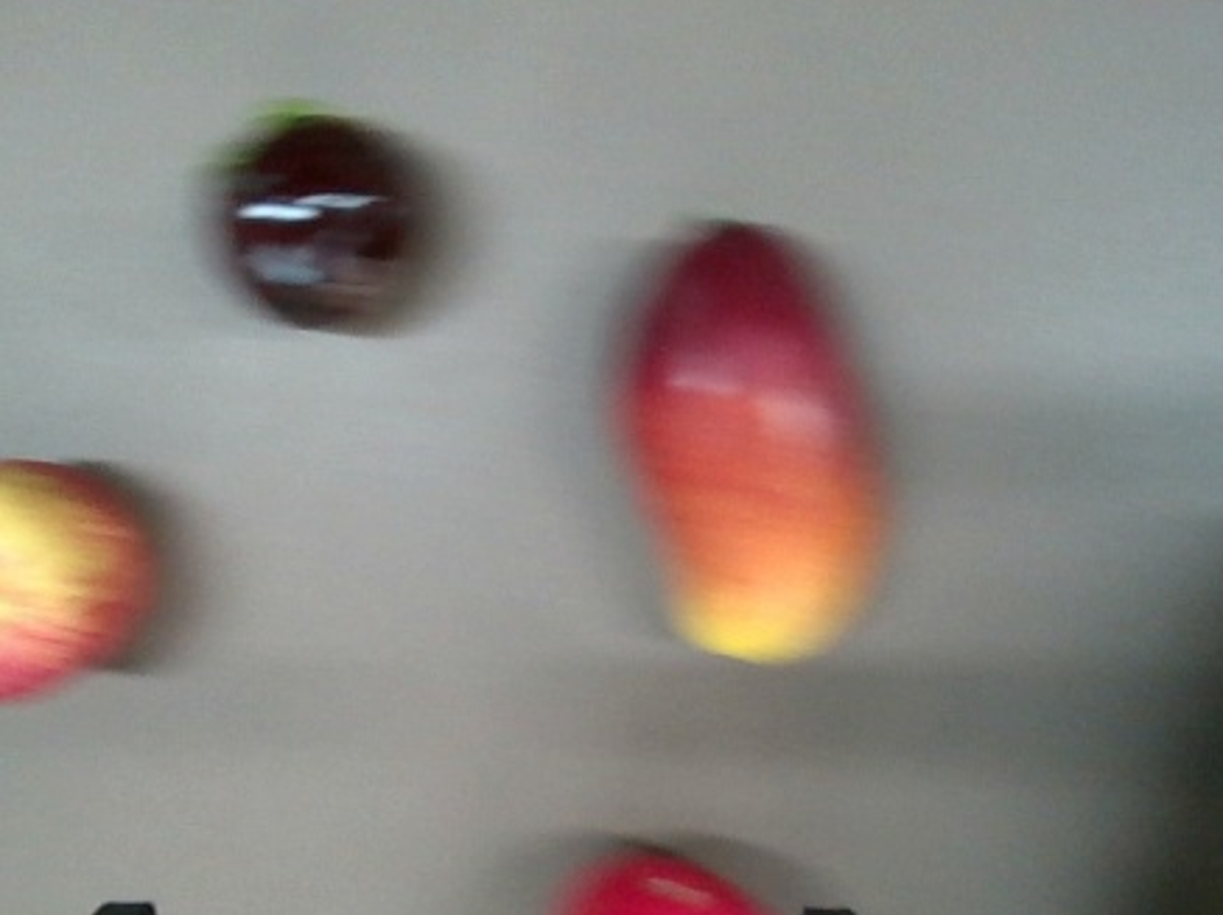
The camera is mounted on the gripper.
Which direction, left or right, must x grow across the image so that the red fruit at pixel column 745, row 418 gets a smaller x than the apple at pixel column 6, row 572?
A. right
B. left
Answer: B. left
Suppose the wrist-camera picture is spun 180 degrees. Of the red fruit at pixel column 745, row 418 or the apple at pixel column 6, row 572, which ends up closer to the image's top?
A. the apple
B. the red fruit
Answer: A. the apple
Suppose the picture is rotated 270 degrees counterclockwise. Is the apple at pixel column 6, row 572 then in the top or bottom half?
A. bottom
B. top
Answer: B. top
